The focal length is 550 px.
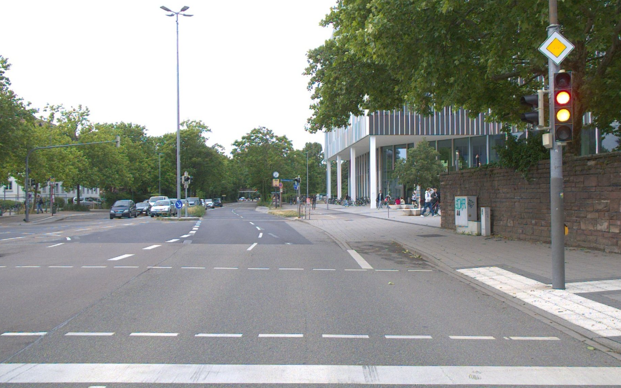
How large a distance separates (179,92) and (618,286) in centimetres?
3507

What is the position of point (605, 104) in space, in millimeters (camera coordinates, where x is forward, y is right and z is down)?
(15845, 8533, -2455)

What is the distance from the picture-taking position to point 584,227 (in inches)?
560

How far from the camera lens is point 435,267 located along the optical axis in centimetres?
1243

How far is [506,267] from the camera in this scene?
1167 centimetres

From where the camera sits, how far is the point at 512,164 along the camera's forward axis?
56.8 feet

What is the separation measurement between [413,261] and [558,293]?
5199 mm

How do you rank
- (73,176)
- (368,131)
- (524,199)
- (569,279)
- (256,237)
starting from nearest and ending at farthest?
(569,279)
(524,199)
(256,237)
(73,176)
(368,131)

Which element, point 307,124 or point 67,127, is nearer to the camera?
point 307,124

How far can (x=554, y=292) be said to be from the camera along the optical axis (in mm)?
8747

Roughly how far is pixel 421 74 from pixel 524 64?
2427 millimetres

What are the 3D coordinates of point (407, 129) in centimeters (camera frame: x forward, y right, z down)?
(6388, 1122, -717)

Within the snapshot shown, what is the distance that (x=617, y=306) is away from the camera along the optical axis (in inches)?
294

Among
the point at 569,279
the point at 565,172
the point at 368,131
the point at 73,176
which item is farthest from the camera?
the point at 368,131

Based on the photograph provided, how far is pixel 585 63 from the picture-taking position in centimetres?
1998

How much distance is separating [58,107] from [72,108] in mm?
11773

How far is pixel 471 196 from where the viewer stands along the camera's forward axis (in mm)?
20286

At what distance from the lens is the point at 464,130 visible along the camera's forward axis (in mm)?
64280

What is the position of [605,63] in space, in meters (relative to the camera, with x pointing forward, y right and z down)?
(18.45, 9.92, -4.18)

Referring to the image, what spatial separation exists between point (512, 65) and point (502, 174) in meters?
6.71

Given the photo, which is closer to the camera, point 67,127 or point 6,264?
point 6,264

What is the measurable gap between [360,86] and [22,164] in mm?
39758

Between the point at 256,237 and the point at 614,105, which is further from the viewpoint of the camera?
the point at 256,237
